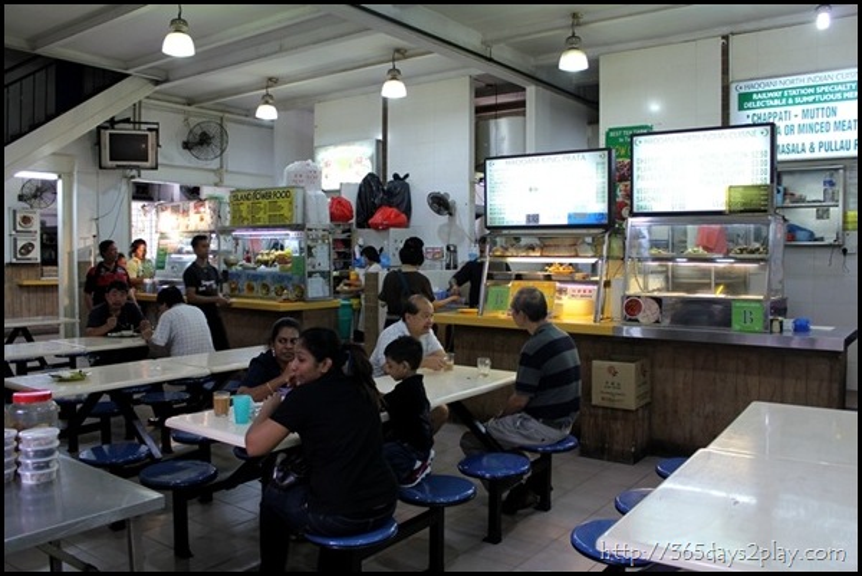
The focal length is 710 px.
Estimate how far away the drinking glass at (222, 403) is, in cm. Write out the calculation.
Edge pixels: (221, 391), (221, 416)
Physical span: about 12.4 cm
Span in pixels = 416 - 391 = 25 px
Depth = focal length * physical span / span in pixels = 710 * 12.4 / 25 = 352.2 cm
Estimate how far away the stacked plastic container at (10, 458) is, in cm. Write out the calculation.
Edge pixels: (11, 428), (11, 480)
Physical span: about 18.5 cm
Span in pixels = 480 - 428 = 52 px
Depth = focal length * physical span / span in pixels = 710 * 18.5 / 52 = 252.6 cm
